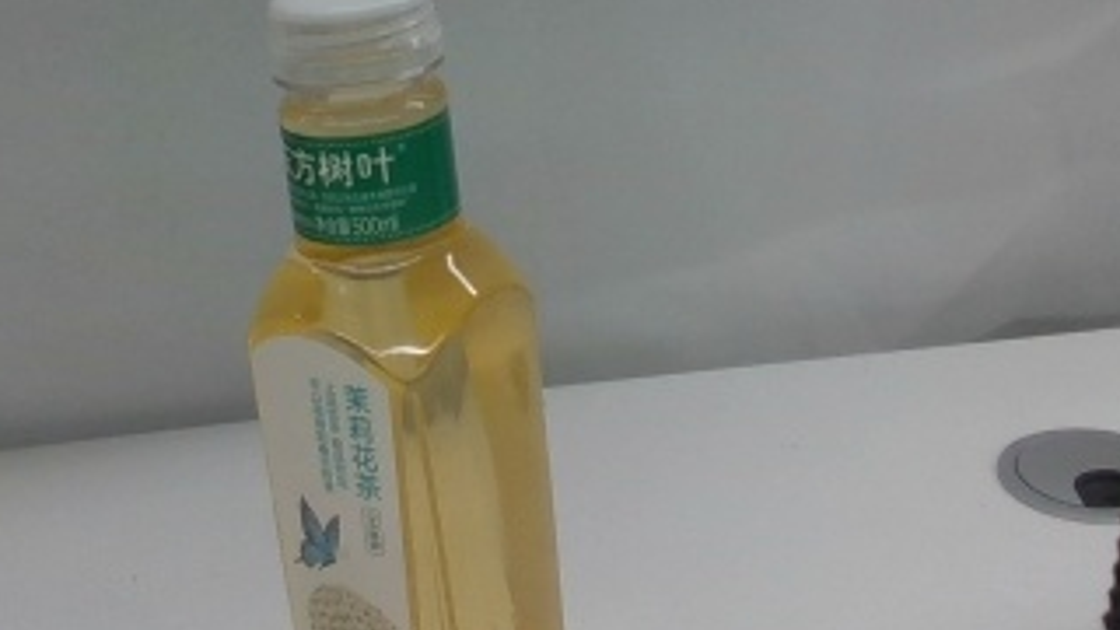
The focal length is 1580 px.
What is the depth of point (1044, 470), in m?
0.507
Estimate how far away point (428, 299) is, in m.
0.360
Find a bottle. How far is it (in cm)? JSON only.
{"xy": [397, 334], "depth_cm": 35.6}
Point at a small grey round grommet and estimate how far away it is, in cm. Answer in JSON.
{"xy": [1065, 467], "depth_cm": 50.8}
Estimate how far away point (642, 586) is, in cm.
47.3
